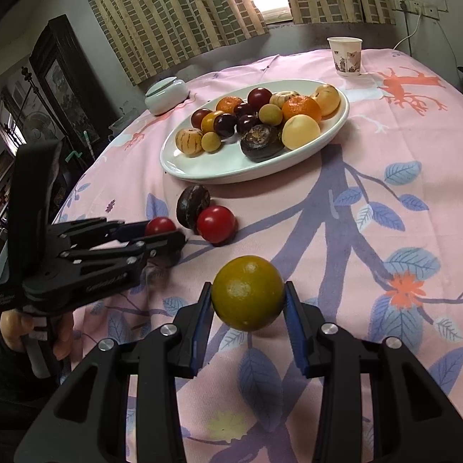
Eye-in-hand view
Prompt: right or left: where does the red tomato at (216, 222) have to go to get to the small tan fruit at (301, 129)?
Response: Right.

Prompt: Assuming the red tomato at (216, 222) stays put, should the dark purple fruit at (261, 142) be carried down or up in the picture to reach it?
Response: Down.

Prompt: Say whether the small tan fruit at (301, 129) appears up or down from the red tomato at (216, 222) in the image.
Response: Up.

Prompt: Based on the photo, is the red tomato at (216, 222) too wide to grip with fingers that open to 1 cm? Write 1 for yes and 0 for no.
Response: 1

